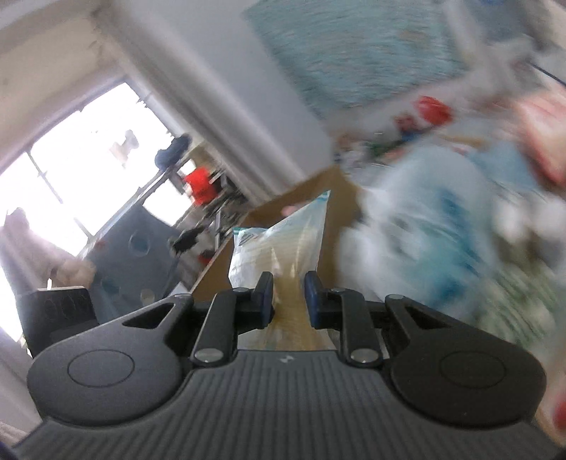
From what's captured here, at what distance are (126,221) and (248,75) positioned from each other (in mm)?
1787

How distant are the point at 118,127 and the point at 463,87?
3305mm

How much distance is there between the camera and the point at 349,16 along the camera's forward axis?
1.364 metres

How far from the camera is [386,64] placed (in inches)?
58.64

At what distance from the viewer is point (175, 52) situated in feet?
4.814

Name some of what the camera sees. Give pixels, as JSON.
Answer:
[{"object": "bright window", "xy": [71, 170]}, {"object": "packet", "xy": [283, 244]}]

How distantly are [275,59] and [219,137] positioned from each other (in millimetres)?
801

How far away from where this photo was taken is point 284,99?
1846 mm

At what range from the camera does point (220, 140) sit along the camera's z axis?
177.9 centimetres

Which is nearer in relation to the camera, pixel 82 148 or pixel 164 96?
pixel 164 96

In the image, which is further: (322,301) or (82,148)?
(82,148)

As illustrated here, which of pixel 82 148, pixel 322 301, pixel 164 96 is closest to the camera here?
pixel 322 301

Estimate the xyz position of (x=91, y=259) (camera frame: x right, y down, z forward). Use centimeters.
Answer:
(-186.7, 41.1, 201.3)

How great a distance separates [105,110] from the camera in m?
2.390

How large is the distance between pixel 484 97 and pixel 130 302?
3.416m

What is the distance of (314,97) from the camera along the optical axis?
1.943 meters

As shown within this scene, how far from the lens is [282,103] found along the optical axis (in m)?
1.823

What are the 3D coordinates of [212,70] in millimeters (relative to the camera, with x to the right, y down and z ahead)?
(-478, -950, 1495)
